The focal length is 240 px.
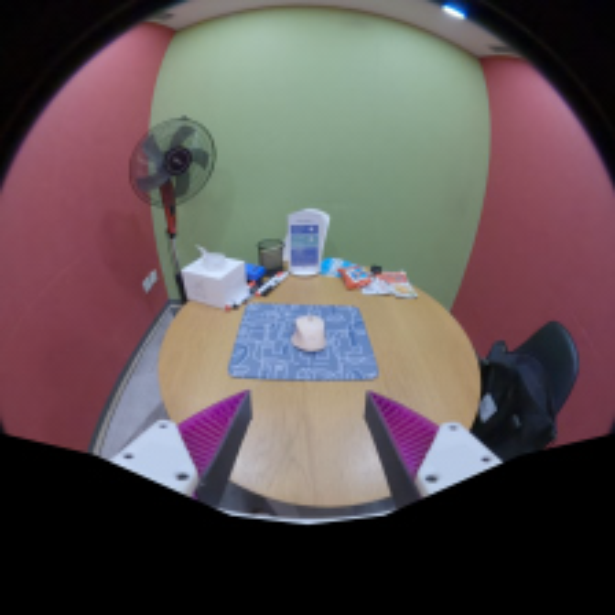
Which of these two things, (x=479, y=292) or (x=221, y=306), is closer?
(x=221, y=306)

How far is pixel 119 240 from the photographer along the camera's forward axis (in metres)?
1.053

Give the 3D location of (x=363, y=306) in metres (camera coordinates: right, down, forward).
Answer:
(0.155, -0.002, 0.658)

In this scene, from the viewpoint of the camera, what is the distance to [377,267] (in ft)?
2.727

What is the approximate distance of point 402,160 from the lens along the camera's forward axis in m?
1.216

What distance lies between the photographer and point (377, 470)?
28.7 centimetres

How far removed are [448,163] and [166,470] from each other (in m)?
1.821

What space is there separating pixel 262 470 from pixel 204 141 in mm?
1258

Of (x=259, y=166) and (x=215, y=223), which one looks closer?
(x=259, y=166)

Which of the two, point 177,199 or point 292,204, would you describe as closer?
point 177,199

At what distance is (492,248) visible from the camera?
1.285m

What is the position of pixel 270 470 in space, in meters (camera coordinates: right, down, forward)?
(-0.055, 0.239, 0.286)

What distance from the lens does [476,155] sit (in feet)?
3.611

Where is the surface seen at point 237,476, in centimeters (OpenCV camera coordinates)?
(-10.2, 24.6, 27.2)

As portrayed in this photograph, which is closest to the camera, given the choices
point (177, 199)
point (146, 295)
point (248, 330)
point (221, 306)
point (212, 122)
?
point (248, 330)

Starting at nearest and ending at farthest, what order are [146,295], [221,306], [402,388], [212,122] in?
[402,388] < [221,306] < [212,122] < [146,295]

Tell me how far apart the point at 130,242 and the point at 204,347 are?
1.227 m

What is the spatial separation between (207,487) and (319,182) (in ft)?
4.930

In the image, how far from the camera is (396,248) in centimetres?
156.3

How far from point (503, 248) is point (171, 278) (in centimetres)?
246.8

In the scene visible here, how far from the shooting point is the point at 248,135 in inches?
44.39

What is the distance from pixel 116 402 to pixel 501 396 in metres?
1.771

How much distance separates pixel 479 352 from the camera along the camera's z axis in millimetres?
1452
